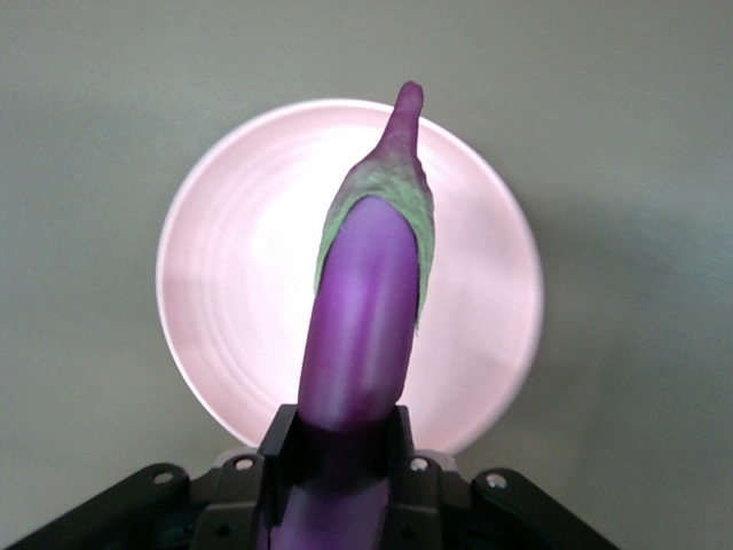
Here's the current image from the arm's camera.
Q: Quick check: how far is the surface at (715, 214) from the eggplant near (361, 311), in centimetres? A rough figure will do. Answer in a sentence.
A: A string stretched from the surface at (715, 214) to the eggplant near (361, 311) would measure 21 centimeters.
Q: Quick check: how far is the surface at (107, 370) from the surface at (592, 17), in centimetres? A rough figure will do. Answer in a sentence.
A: A string stretched from the surface at (107, 370) to the surface at (592, 17) would measure 34 centimeters.
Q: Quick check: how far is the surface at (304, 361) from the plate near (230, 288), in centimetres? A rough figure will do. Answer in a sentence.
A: A string stretched from the surface at (304, 361) to the plate near (230, 288) would measure 13 centimeters.
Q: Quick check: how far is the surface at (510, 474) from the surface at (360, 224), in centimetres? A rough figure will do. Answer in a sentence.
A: A string stretched from the surface at (510, 474) to the surface at (360, 224) would measure 8 centimeters.
